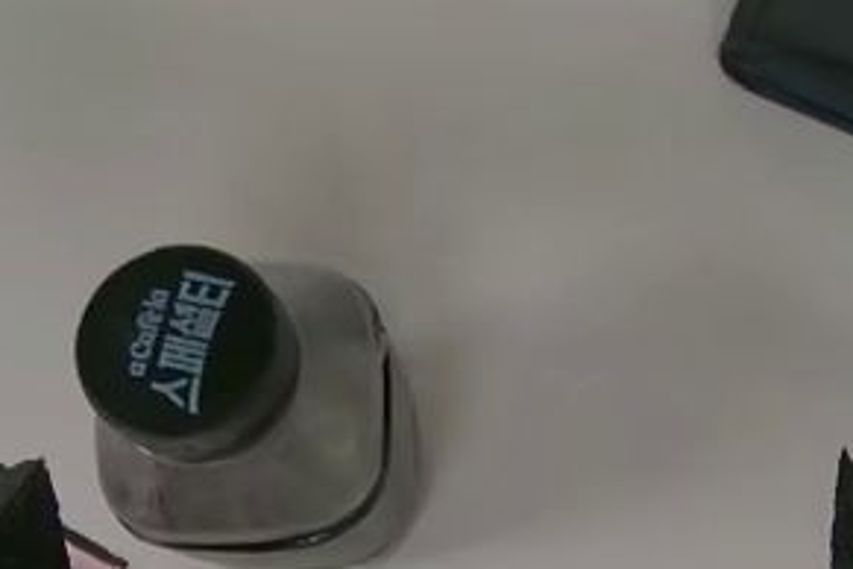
1. If you faced the camera, which of your ears, right or left, would be nearer to the bottle near (x=247, y=388)?
right
2. Hit the round black cap near (x=183, y=341) from its left side, as seen in the image: would it move toward the picture's middle?
yes
